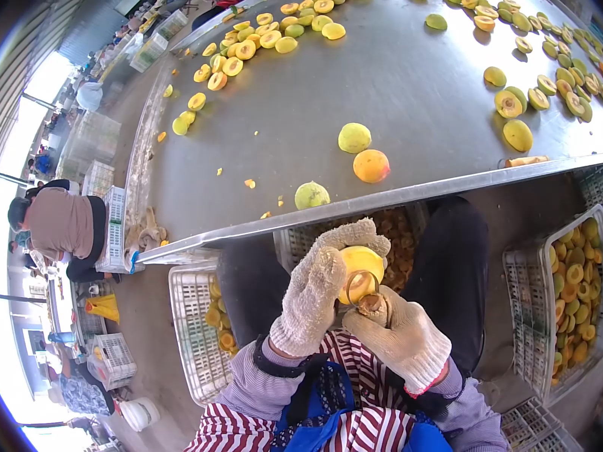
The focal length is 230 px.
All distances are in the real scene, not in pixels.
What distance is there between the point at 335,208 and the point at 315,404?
0.290 meters

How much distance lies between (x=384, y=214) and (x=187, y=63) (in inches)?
40.68

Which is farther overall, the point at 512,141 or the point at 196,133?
the point at 196,133

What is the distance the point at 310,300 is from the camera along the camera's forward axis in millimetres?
191

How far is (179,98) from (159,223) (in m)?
0.486

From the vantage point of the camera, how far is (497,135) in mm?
292

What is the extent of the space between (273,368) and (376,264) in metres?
0.167

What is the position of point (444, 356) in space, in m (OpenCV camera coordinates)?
(0.143, 0.133, 0.173)

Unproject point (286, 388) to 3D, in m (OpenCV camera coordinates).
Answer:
(-0.021, 0.202, 0.237)

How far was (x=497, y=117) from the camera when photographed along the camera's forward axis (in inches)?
11.52

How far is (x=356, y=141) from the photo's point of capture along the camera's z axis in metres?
0.366

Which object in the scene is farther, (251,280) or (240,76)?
(240,76)

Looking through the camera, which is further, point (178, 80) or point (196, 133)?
point (178, 80)

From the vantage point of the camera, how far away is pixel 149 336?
1.163 metres

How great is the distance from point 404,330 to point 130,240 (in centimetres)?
75.7

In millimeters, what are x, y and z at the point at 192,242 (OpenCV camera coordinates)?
(-219, 32, 431)

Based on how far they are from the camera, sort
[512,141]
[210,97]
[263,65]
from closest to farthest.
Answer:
[512,141], [263,65], [210,97]

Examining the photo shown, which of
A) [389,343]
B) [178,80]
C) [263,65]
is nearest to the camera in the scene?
[389,343]

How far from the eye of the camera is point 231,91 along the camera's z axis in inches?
22.17

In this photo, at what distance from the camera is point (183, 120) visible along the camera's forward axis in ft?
1.878

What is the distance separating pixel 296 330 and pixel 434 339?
0.144 m

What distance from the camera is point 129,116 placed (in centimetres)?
177.2

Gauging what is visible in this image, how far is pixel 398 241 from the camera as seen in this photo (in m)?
0.677
